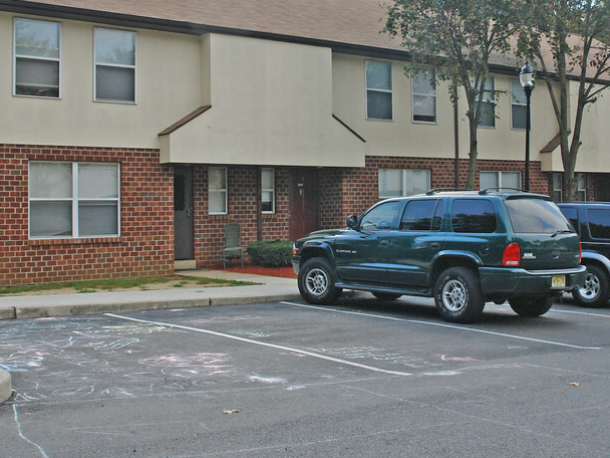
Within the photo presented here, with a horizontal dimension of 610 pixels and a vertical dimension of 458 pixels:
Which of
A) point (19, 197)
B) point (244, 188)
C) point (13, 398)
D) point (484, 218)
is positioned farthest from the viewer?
point (244, 188)

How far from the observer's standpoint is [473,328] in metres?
12.1

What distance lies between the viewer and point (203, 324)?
12696mm

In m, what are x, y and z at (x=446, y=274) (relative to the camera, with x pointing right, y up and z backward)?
(2.06, -0.66, -12.70)

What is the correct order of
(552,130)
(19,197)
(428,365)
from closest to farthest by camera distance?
(428,365) < (19,197) < (552,130)

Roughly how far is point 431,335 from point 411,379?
2959 millimetres

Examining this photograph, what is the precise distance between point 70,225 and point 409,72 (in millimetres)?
9054

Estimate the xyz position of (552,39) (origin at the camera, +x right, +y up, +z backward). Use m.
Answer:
(6.60, 5.04, -22.76)

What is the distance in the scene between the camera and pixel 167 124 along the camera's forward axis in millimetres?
20297

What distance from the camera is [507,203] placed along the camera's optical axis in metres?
12.3

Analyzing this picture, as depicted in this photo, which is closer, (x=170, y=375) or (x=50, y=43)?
(x=170, y=375)

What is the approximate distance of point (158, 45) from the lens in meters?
20.1

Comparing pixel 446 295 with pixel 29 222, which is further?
pixel 29 222

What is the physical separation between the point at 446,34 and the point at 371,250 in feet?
29.3

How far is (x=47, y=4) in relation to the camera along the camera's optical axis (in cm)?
1814

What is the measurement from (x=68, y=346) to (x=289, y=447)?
209 inches

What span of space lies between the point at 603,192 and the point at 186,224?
54.7ft

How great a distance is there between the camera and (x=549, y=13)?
20506 mm

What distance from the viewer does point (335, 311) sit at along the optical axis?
14051mm

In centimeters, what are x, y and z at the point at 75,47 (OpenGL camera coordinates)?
(-485, 386, -1906)

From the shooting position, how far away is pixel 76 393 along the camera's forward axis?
812cm

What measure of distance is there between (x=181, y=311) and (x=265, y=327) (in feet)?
7.86

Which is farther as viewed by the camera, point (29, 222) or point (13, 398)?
point (29, 222)
